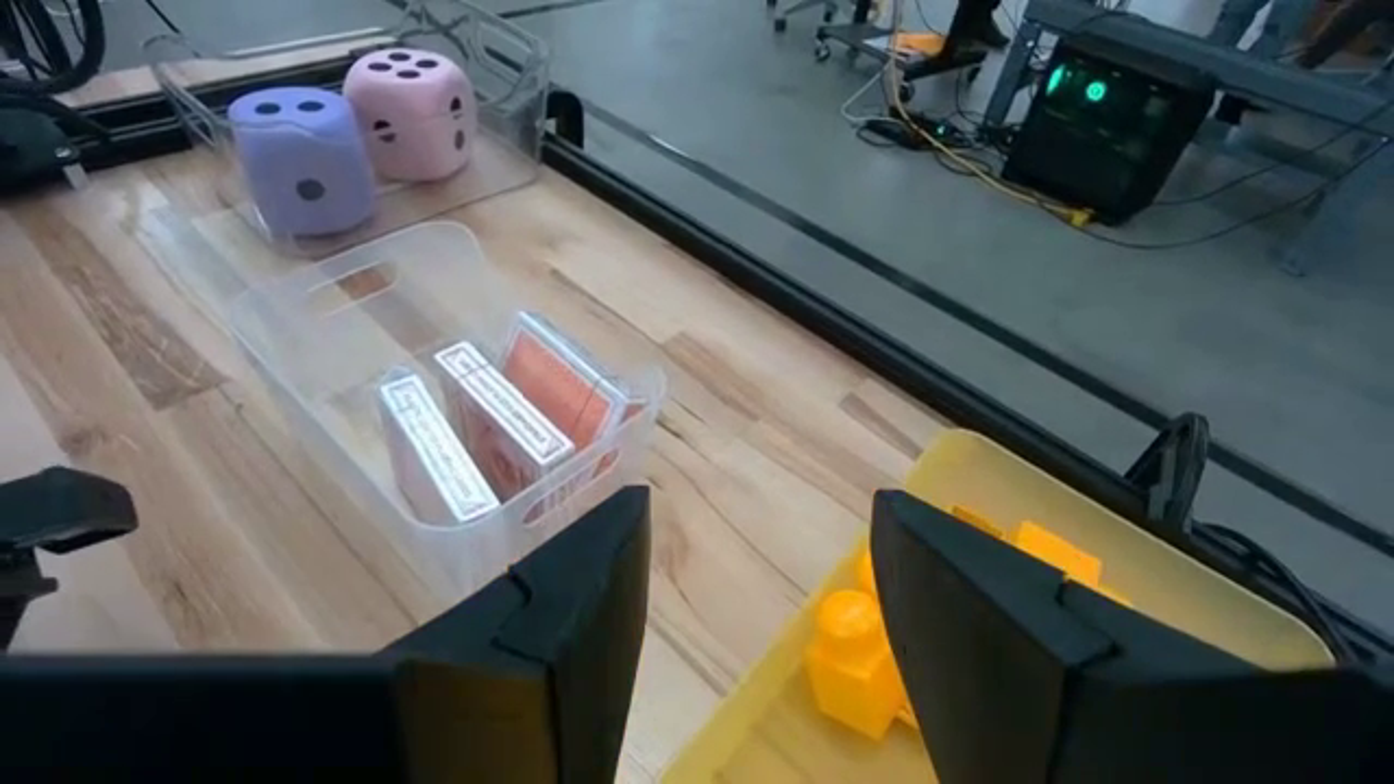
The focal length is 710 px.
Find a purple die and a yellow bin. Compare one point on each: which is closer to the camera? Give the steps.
Purple die: at (301, 153), depth: about 48.3 cm
Yellow bin: at (767, 741), depth: about 31.1 cm
Comparison: 31.1 < 48.3
Closer to the camera: yellow bin
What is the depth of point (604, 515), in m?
0.094
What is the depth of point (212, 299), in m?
0.468
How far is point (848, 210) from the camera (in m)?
2.462
